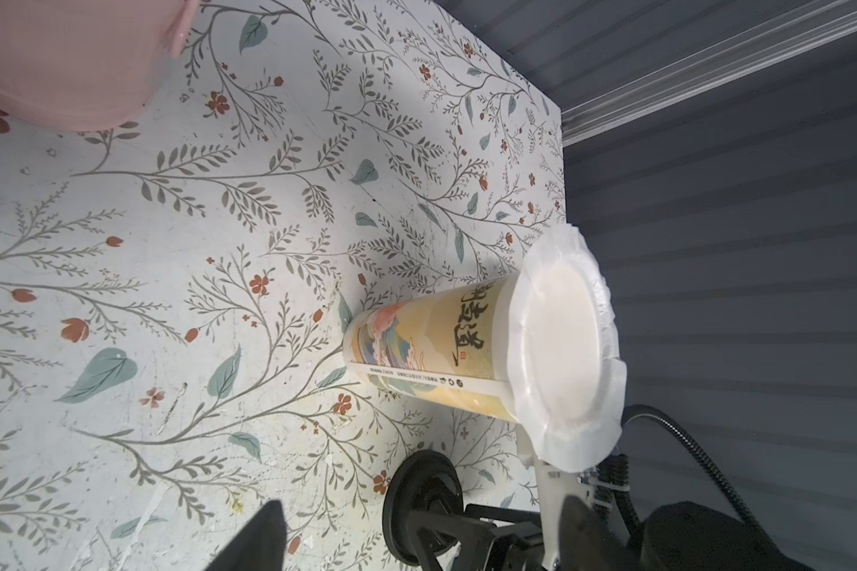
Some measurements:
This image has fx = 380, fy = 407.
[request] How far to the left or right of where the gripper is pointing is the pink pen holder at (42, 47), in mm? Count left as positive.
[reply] 141
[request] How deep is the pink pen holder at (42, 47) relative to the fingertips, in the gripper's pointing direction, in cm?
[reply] 10.5
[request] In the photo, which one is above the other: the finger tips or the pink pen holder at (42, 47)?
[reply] the pink pen holder at (42, 47)
